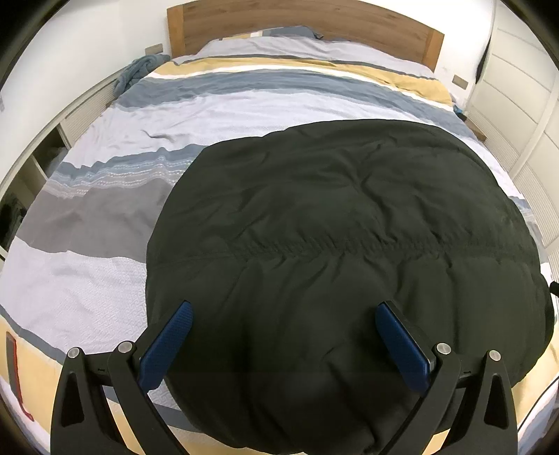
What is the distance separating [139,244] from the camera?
0.250m

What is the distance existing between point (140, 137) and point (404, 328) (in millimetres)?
602

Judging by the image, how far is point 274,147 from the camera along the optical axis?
20.3 centimetres

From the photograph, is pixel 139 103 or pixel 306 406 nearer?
pixel 306 406

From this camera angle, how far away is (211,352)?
10.0 centimetres

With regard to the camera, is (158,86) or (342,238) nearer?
(342,238)

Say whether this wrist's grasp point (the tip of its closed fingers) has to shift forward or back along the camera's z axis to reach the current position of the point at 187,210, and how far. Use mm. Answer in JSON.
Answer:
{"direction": "forward", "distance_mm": 37}

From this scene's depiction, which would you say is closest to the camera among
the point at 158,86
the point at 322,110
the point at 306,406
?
the point at 306,406

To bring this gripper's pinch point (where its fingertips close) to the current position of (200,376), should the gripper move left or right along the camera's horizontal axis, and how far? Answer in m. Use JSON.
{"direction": "left", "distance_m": 0.044}

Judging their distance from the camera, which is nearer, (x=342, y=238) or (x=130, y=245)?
(x=342, y=238)

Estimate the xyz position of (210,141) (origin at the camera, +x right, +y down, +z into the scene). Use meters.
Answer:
(-0.147, -0.192, 0.382)

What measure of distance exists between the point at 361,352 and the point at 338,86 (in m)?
0.819

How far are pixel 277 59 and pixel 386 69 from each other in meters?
0.566

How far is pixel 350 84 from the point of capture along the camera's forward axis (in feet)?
2.133

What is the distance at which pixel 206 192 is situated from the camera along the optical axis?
0.179m

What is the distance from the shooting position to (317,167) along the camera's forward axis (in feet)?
0.582

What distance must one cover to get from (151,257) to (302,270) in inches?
4.47

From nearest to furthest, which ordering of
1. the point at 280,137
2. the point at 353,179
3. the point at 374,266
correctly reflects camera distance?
the point at 374,266, the point at 353,179, the point at 280,137

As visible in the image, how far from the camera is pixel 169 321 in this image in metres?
0.082

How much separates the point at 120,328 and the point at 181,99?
2.169 feet

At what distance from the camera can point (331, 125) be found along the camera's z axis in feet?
0.687

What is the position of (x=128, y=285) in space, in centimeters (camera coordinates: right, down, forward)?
(-19.9, 6.0, 21.8)

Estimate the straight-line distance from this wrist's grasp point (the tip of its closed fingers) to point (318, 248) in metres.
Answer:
0.037

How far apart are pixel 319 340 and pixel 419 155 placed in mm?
188

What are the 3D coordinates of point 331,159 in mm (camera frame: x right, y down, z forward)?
(43, -69, 179)

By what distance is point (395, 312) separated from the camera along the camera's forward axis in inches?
3.56

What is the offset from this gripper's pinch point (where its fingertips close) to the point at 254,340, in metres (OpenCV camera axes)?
(-0.015, 0.020, -0.026)
